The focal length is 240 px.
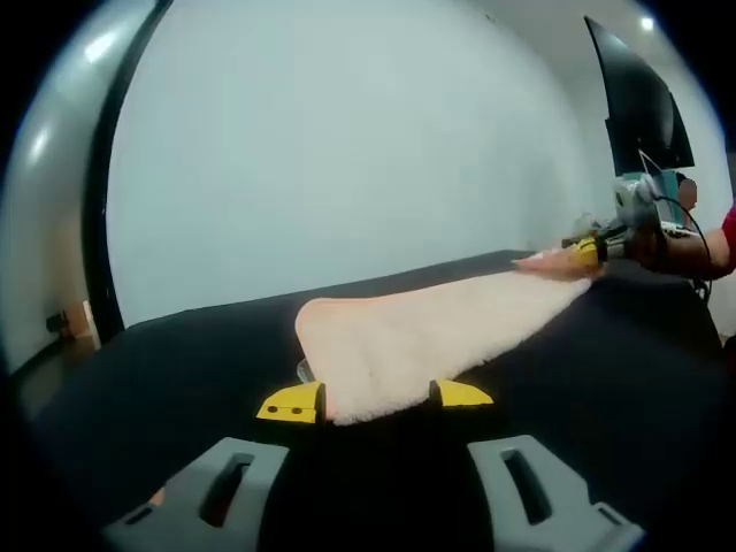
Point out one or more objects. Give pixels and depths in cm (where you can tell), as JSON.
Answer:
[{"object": "shared towel", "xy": [426, 339], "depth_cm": 19.1}, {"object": "tabletop", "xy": [137, 368]}]

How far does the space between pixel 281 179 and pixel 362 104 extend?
1.003 feet

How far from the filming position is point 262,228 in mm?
467

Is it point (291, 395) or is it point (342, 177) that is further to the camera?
point (342, 177)

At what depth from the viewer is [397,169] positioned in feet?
1.96

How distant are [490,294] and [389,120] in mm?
542

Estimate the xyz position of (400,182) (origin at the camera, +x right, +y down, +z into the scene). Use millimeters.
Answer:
(71, -249, 606)

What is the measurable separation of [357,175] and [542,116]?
1.40 m

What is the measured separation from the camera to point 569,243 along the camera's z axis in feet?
3.79

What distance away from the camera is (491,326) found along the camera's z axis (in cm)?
20.7

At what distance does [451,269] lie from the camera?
0.56 meters

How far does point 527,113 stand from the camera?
0.90m

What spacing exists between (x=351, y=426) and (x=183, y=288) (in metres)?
0.49

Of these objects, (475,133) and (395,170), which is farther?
(475,133)

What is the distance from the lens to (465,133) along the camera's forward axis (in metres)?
0.70

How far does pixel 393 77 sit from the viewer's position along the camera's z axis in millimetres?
552

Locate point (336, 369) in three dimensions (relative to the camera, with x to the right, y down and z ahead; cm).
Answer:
(-2.6, 6.4, 15.7)

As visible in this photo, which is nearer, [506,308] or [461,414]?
[461,414]
